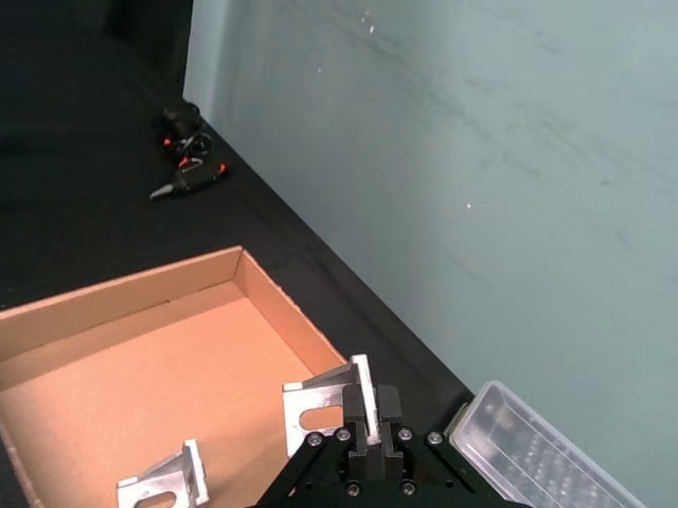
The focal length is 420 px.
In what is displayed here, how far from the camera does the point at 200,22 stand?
3.066ft

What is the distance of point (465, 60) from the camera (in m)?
0.604

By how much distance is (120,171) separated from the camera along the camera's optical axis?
1.484ft

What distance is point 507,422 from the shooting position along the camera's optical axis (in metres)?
0.331

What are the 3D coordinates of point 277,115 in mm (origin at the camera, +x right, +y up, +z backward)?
(-134, 305, -913)

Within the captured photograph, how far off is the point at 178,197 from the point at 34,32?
0.406 metres

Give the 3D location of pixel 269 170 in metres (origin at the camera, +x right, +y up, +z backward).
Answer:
(-0.160, 0.197, -0.976)

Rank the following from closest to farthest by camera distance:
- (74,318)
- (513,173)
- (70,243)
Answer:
(74,318) → (70,243) → (513,173)

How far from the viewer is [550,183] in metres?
0.562

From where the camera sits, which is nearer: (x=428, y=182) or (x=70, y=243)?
(x=70, y=243)

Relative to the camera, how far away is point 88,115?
0.505 m

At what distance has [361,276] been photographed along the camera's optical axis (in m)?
0.845

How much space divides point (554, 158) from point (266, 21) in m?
0.654

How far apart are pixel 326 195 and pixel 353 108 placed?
184mm

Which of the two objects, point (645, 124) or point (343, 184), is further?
point (343, 184)

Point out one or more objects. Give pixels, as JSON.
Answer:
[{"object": "bracket", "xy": [327, 404]}]

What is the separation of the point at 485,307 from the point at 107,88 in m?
0.646

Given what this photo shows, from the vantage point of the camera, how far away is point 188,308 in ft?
1.159
